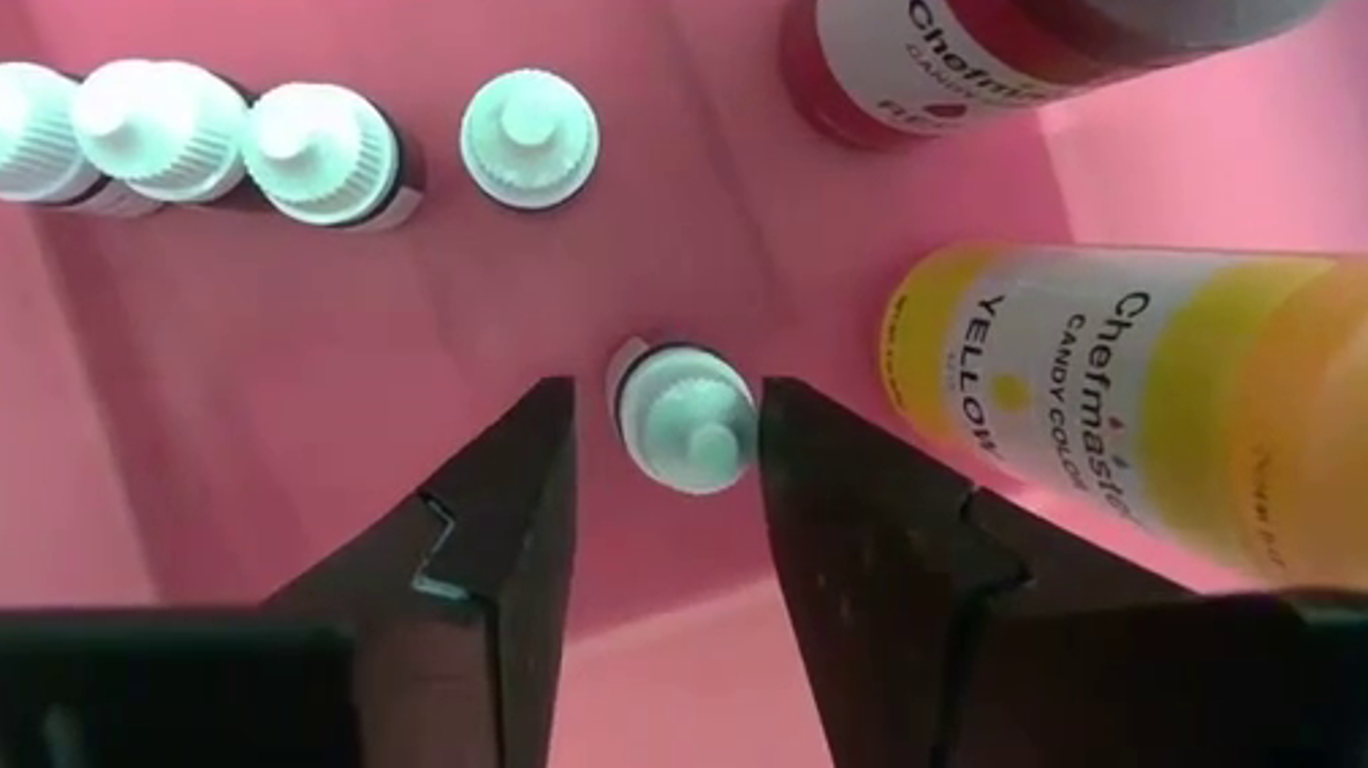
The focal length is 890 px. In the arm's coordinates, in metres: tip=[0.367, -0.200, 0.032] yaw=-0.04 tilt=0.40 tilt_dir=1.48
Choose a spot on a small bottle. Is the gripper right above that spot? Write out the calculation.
Small bottle: pixel (685, 413)
Spot straight below the gripper: (686, 428)
Error right in the image ≈ -0.001 m
Error up in the image ≈ 0.002 m
Image right, in the arm's axes = (cos(yaw), sin(yaw)) = (cos(-0.04), sin(-0.04)) = (0.999, -0.040)
Image up, in the arm's axes = (-sin(yaw), cos(yaw)) = (0.040, 0.999)
Move = error right × image right + error up × image up = -0.001 × (0.999, -0.040) + 0.002 × (0.040, 0.999) = (-0.001, 0.002) m
New position = tip + move = (0.367, -0.200) + (-0.001, 0.002) = (0.366, -0.198) m
Length of the move = √((-0.001)² + 0.002²) = 0.002 m
Lined up (within 0.02 m)? 0.002 < 0.02, so yes
